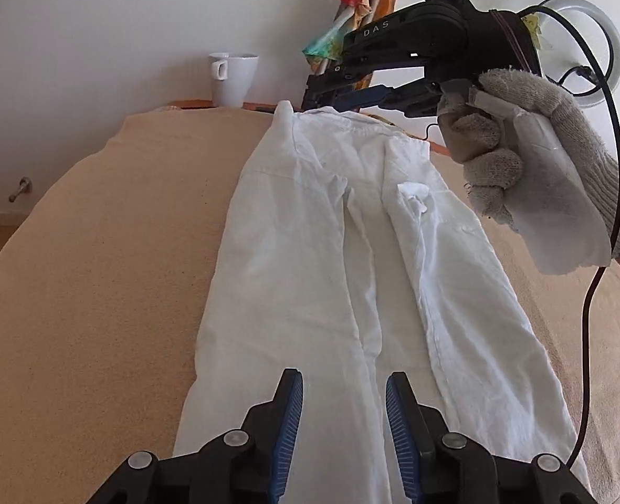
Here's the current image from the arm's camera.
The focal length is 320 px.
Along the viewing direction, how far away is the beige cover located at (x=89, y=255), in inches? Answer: 7.9 in or so.
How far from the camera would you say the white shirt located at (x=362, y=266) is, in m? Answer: Roughly 0.235 m from the viewpoint.
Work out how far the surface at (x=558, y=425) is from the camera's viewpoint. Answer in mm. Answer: Approximately 147 mm.
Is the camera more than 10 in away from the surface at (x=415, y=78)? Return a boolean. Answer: true
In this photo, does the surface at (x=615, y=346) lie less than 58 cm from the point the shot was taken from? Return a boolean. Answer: true
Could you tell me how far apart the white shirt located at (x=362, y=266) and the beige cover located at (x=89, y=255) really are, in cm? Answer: Close to 20.7 cm.
